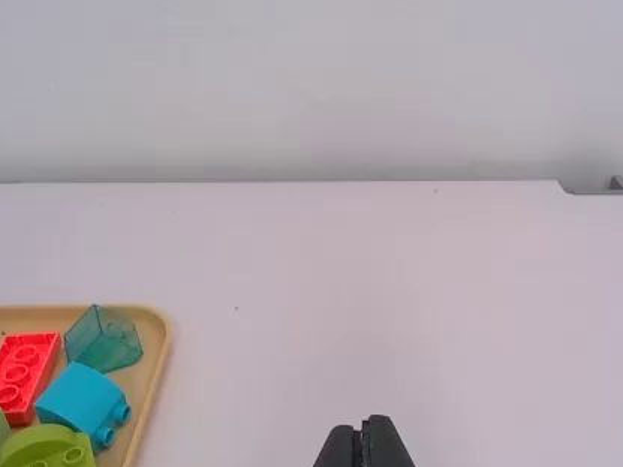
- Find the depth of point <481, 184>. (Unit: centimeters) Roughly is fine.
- approximately 55 cm
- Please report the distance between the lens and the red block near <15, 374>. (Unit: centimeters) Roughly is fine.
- approximately 34 cm
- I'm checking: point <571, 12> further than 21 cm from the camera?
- yes
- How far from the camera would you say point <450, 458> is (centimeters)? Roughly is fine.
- approximately 30 cm
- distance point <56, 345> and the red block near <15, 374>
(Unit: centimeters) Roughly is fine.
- approximately 3 cm
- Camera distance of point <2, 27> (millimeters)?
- approximately 523 mm
